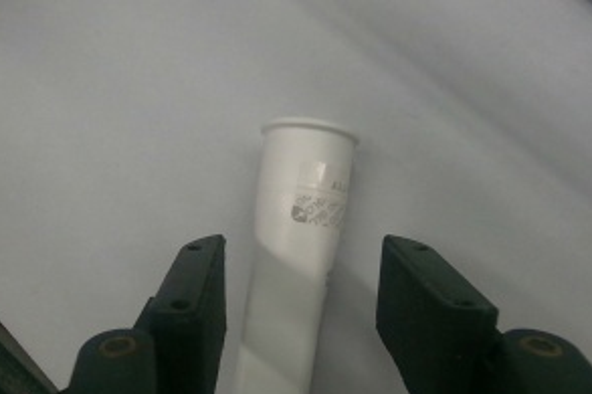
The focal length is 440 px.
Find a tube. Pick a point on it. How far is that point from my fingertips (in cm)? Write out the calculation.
Where the fingertips would meet: pixel (291, 267), depth ≈ 11.2 cm
Tube: pixel (287, 304), depth ≈ 11.1 cm
Forward = object depth - fingertip depth = 11.1 - 11.2 = -0.1 cm
Right of the fingertips ≈ -0.1 cm
Down from the fingertips ≈ 0.9 cm
Total distance = √(forward² + right² + down²) = √((-0.1)² + (-0.1)² + 0.9²) = 0.9 cm
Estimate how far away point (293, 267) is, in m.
0.110
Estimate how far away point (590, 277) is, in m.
0.119
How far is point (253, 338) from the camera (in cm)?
11.3
